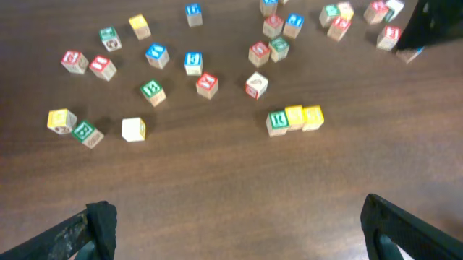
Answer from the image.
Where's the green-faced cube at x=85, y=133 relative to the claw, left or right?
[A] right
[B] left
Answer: B
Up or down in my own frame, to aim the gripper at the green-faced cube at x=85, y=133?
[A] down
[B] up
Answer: A
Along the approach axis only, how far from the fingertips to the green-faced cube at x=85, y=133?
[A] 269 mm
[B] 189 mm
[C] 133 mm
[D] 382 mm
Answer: A
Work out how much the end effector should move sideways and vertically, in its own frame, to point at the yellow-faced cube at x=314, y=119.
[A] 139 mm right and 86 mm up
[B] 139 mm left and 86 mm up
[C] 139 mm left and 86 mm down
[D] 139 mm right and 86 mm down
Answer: D
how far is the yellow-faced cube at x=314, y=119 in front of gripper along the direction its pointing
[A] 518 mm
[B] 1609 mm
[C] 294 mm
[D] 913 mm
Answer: C
